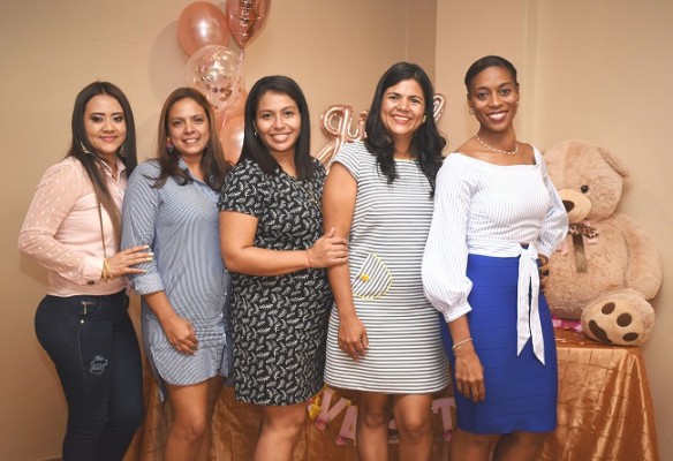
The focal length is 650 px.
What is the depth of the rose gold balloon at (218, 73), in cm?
271.7
